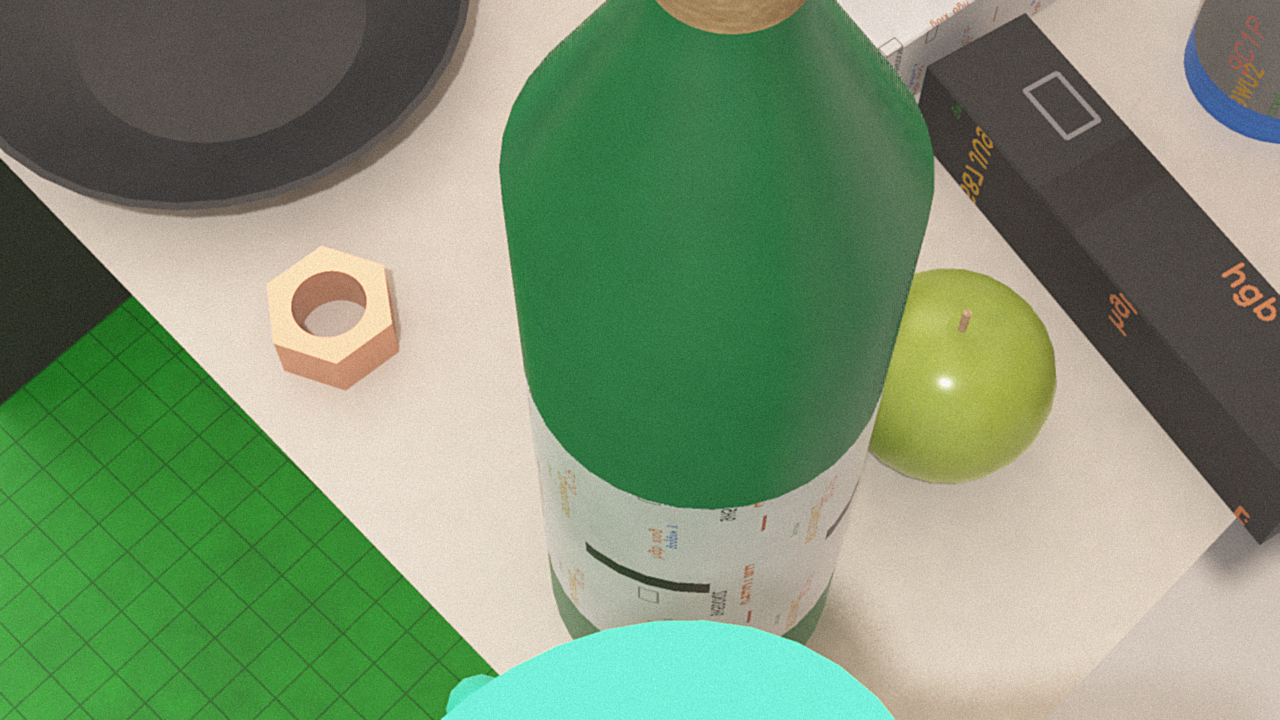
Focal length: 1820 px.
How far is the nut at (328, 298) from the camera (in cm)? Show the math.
True span: about 4.8 cm
Endpoints: (321, 246), (342, 389)
Apparent span = sqrt((342 - 321)^2 + (389 - 246)^2) = 145 px
Distance from the camera = focal length * true span / apparent span = 1820 * 4.8 / 145 = 60.2 cm
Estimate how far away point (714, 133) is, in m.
0.32
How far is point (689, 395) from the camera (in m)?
0.36
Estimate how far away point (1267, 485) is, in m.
0.56
